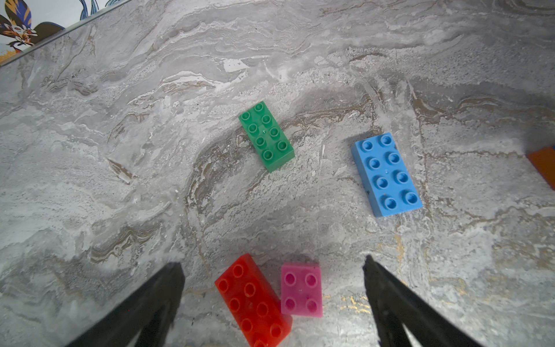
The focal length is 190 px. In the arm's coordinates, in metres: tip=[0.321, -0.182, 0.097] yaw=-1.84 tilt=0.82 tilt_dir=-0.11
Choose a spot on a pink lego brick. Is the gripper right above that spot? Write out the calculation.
Pink lego brick: pixel (301, 276)
Going straight down, the gripper lands at: (289, 257)
Gap right in the image ≈ 0.010 m
Gap up in the image ≈ -0.012 m
Image right, in the arm's axes = (cos(yaw), sin(yaw)) = (cos(-1.84), sin(-1.84)) = (-0.266, -0.964)
Image up, in the arm's axes = (-sin(yaw), cos(yaw)) = (0.964, -0.266)
Move = gap right · image right + gap up · image up = 0.010 · (-0.266, -0.964) + (-0.012) · (0.964, -0.266) = (-0.014, -0.006) m
New position = tip + move = (0.321, -0.182) + (-0.014, -0.006) = (0.307, -0.188) m
Length of the move = √((-0.014)² + (-0.006)²) = 0.015 m
Lined up (within 0.02 m)? 0.015 < 0.02, so yes
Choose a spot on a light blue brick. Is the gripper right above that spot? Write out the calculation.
Light blue brick: pixel (392, 193)
Going straight down, the gripper lands at: (289, 257)
Gap right in the image ≈ 0.087 m
Gap up in the image ≈ 0.048 m
Image right, in the arm's axes = (cos(yaw), sin(yaw)) = (cos(-1.84), sin(-1.84)) = (-0.266, -0.964)
Image up, in the arm's axes = (-sin(yaw), cos(yaw)) = (0.964, -0.266)
Move = gap right · image right + gap up · image up = 0.087 · (-0.266, -0.964) + 0.048 · (0.964, -0.266) = (0.023, -0.097) m
New position = tip + move = (0.321, -0.182) + (0.023, -0.097) = (0.344, -0.279) m
Length of the move = √(0.023² + (-0.097)²) = 0.100 m
Lined up (within 0.02 m)? 0.100 ≥ 0.02, so no
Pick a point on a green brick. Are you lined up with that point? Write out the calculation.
Green brick: pixel (272, 145)
Going straight down, the gripper lands at: (289, 257)
Gap right in the image ≈ -0.012 m
Gap up in the image ≈ 0.097 m
Image right, in the arm's axes = (cos(yaw), sin(yaw)) = (cos(-1.84), sin(-1.84)) = (-0.266, -0.964)
Image up, in the arm's axes = (-sin(yaw), cos(yaw)) = (0.964, -0.266)
Move = gap right · image right + gap up · image up = -0.012 · (-0.266, -0.964) + 0.097 · (0.964, -0.266) = (0.097, -0.014) m
New position = tip + move = (0.321, -0.182) + (0.097, -0.014) = (0.418, -0.196) m
Length of the move = √(0.097² + (-0.014)²) = 0.098 m
Lined up (within 0.02 m)? 0.098 ≥ 0.02, so no
